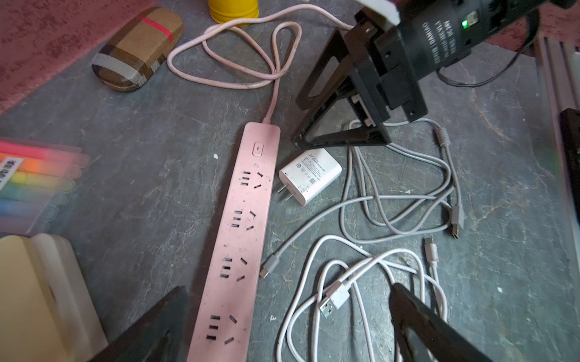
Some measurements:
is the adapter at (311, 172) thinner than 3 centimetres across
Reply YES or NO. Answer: NO
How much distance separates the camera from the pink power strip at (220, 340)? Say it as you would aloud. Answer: sixteen centimetres
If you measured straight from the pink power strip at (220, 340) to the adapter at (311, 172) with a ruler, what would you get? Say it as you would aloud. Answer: seventeen centimetres
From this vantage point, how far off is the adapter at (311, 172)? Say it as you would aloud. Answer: twenty-three centimetres
